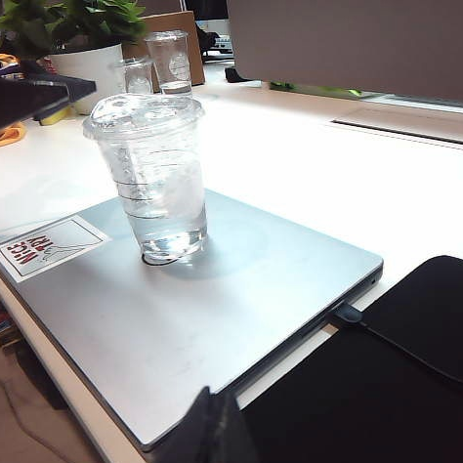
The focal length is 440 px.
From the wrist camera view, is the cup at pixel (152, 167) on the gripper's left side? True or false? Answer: True
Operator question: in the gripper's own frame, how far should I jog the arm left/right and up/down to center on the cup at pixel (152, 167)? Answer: Left: 79 mm, down: 53 mm
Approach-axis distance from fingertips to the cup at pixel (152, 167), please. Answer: 251 mm
